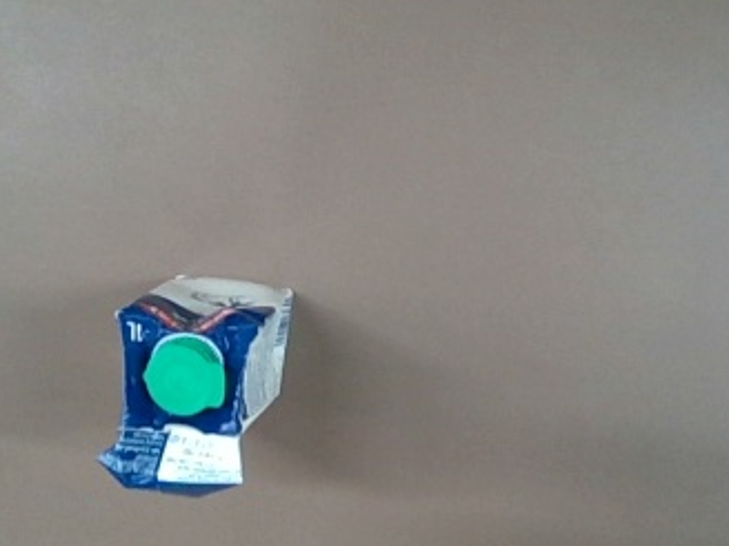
dist the spot at pixel 70,43 to the milk at 198,389, in metres? Answer in JSON.
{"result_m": 0.283}
Give the depth of the spot at pixel 685,109 relative to the camera. Use metres. Answer in JSON.
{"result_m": 0.543}
Next, the distance between the spot at pixel 523,305 and the spot at pixel 161,245. Use metres. Answer in JSON.
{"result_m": 0.232}
